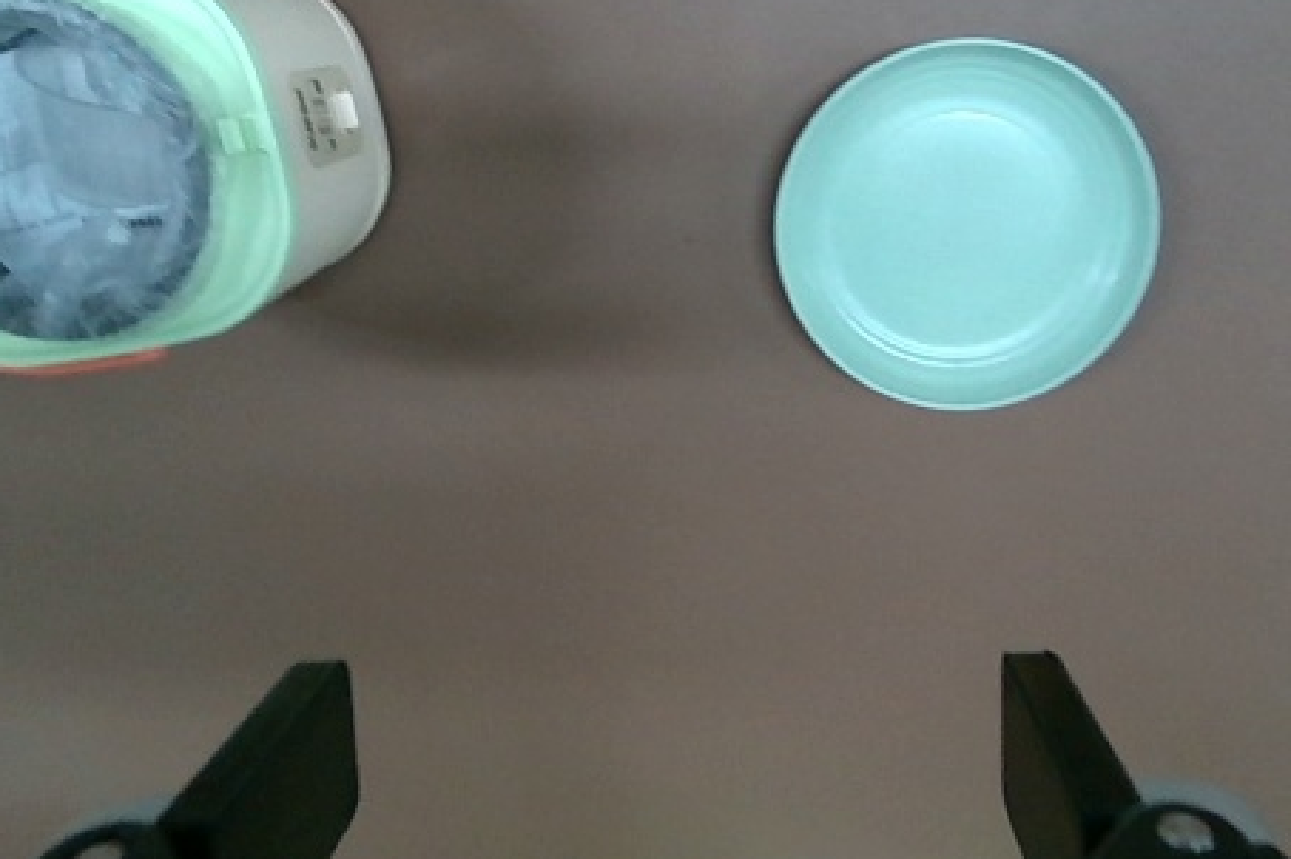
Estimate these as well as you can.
1. Which side edge, right or left, would the mint-green plate at (968, 209) leave the frame through if it took the longest horizontal path out?
left
2. If this photo were flipped top to bottom, which half would the mint-green plate at (968, 209) appear in, right or left?
right
